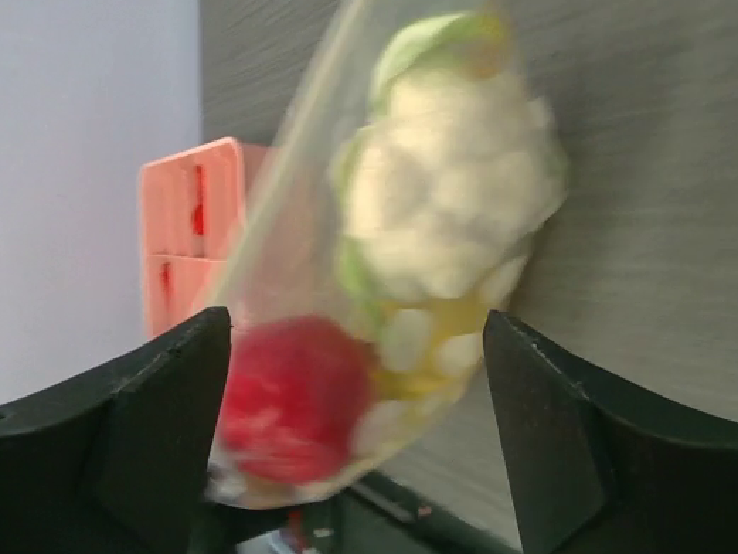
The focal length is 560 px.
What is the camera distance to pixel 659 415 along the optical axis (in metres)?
0.077

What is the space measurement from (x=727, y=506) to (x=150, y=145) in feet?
2.749

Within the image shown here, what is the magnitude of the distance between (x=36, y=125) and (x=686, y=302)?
0.751 metres

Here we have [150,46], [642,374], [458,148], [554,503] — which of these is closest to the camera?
[554,503]

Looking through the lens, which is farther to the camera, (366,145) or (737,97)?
(737,97)

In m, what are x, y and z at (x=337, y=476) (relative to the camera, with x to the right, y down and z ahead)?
(-0.013, 0.085, 0.238)

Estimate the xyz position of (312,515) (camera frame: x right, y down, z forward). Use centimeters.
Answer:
(-5.9, 24.5, 57.9)

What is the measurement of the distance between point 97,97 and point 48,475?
794mm

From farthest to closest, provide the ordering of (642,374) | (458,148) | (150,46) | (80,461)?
(150,46) → (642,374) → (458,148) → (80,461)

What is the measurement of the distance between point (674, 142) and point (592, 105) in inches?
2.06

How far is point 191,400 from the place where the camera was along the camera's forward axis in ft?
0.387

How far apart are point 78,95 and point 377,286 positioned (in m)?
0.672

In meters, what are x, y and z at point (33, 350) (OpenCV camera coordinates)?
(-0.443, 0.097, 0.726)

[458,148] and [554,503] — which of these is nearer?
[554,503]

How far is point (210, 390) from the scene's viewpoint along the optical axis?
13.1cm

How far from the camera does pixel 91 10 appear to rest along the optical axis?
2.357 ft

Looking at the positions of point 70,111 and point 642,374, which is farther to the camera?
point 70,111

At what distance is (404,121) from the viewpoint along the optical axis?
0.708 feet

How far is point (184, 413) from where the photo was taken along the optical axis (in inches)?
4.49

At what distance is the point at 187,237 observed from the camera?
0.644m

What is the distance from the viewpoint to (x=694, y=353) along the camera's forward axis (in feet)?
0.923

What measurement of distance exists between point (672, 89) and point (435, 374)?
7.41 inches

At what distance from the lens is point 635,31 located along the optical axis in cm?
28.9
